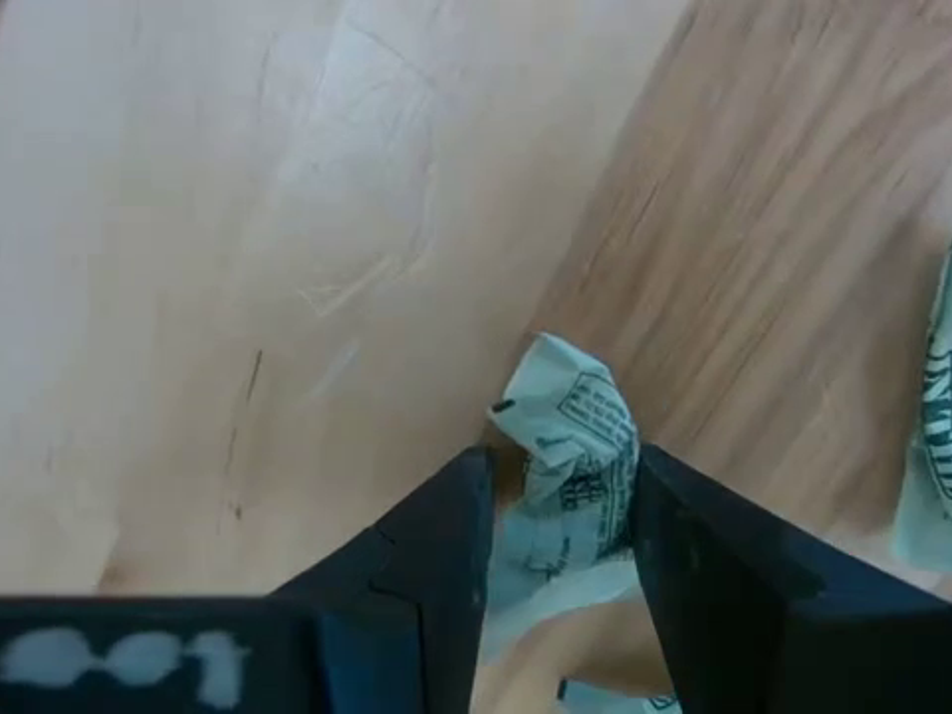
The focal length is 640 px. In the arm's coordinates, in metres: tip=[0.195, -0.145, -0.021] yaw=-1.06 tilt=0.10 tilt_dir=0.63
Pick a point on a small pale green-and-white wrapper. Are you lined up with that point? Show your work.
Small pale green-and-white wrapper: at (572, 467)
Where the gripper would land: (563, 475)
Gap right in the image ≈ 0.000 m
Gap up in the image ≈ 0.006 m
Image right, in the arm's axes = (cos(yaw), sin(yaw)) = (cos(-1.06), sin(-1.06)) = (0.489, -0.872)
Image up, in the arm's axes = (-sin(yaw), cos(yaw)) = (0.872, 0.489)
Move = gap right × image right + gap up × image up = 0.000 × (0.489, -0.872) + 0.006 × (0.872, 0.489) = (0.005, 0.003) m
Target = tip + move = (0.195, -0.145) + (0.005, 0.003) = (0.200, -0.142) m
Distance to move = √(0.005² + 0.003²) = 0.006 m
Lined up (within 0.02 m)? 0.006 < 0.02, so yes
